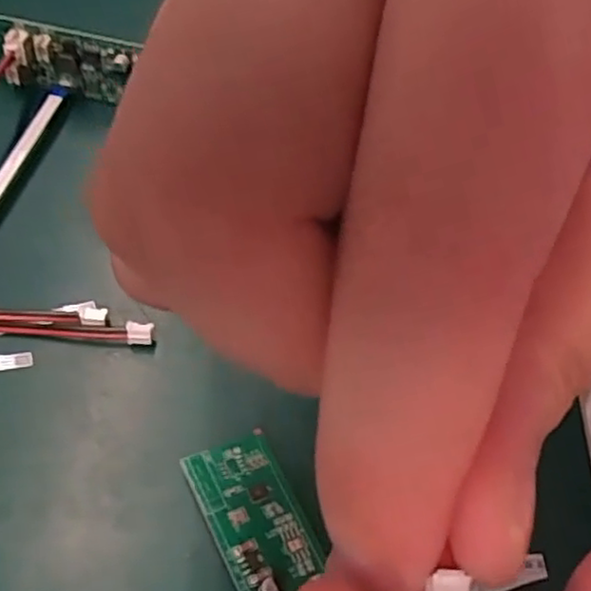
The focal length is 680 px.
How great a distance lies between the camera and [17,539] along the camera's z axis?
0.156 metres

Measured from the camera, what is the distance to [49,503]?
0.530ft

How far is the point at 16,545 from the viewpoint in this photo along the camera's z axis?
155 mm

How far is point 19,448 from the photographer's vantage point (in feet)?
0.552

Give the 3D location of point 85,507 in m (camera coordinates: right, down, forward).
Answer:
(-0.051, 0.052, 0.163)

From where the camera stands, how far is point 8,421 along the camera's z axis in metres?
0.173

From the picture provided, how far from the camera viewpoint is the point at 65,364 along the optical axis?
0.184 metres

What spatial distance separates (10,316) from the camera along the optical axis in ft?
0.611

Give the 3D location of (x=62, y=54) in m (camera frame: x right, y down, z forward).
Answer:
(-0.074, -0.076, 0.230)

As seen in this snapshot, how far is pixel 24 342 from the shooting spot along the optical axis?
18.6 centimetres

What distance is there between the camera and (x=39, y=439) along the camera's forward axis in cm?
17.0
